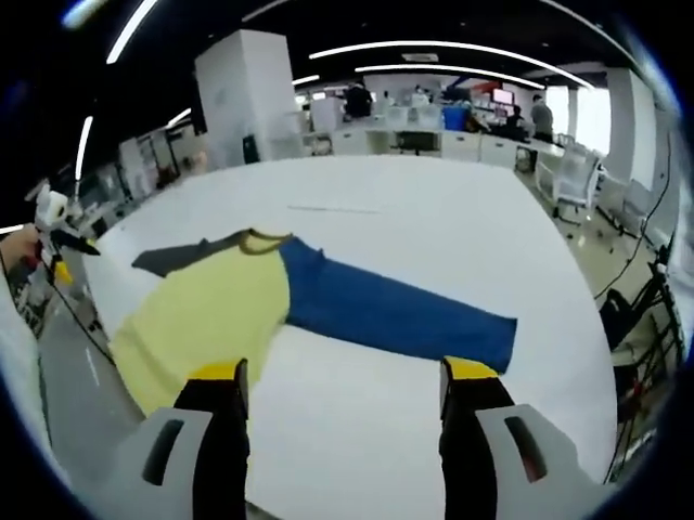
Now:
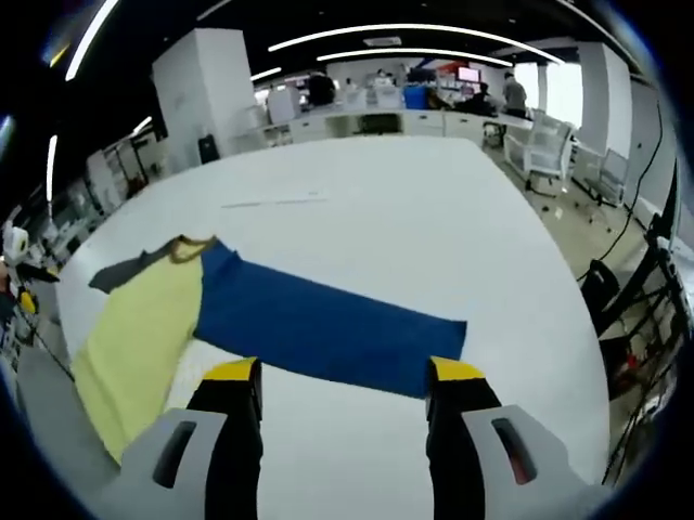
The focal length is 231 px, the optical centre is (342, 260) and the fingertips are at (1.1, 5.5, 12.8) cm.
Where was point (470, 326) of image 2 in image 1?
[518, 323]
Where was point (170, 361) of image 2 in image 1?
[259, 345]
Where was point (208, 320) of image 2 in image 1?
[303, 309]
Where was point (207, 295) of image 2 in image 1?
[295, 286]
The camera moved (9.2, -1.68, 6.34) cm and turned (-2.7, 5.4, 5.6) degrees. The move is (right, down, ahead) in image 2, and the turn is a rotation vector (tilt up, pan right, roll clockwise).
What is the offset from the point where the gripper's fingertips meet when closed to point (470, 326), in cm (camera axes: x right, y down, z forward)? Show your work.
Same point in image 1: (518, 323)
Lens distortion: too large to triangulate
Depth by eye ≈ 20.8 cm
Right of the camera ≈ 13.4 cm
Down from the camera ≈ 6.9 cm
Offset = (right, down, depth) - fingertips = (13.4, 6.9, 20.8) - (1.1, 5.5, 12.8) = (12.3, 1.4, 8.0) cm
Between the fingers? no
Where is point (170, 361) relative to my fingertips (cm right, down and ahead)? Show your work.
Same point in image 1: (259, 345)
Lens distortion: too large to triangulate
Depth by eye ≈ 20.7 cm
Right of the camera ≈ -21.4 cm
Down from the camera ≈ 12.5 cm
Offset = (right, down, depth) - fingertips = (-21.4, 12.5, 20.7) - (1.1, 5.5, 12.8) = (-22.5, 7.0, 7.9) cm
Between the fingers? no
